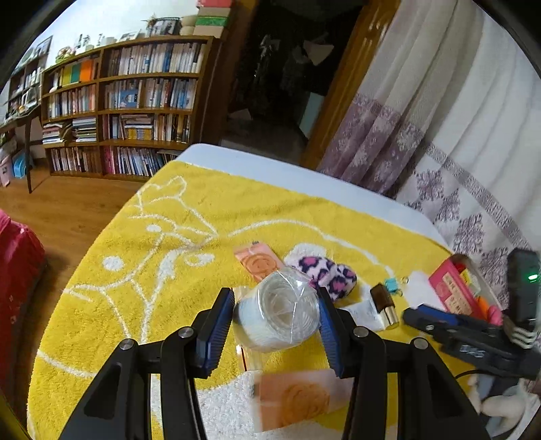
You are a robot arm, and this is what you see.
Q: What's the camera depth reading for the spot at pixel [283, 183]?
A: 0.408 metres
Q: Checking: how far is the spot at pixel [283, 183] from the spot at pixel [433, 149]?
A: 0.619 metres
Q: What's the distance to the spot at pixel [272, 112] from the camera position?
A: 3.404 metres
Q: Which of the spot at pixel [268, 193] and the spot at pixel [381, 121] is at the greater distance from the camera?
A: The spot at pixel [381, 121]
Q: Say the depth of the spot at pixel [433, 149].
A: 0.544 metres
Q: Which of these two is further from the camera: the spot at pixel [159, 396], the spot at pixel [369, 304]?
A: The spot at pixel [369, 304]
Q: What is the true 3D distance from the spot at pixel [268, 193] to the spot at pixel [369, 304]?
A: 0.239 metres
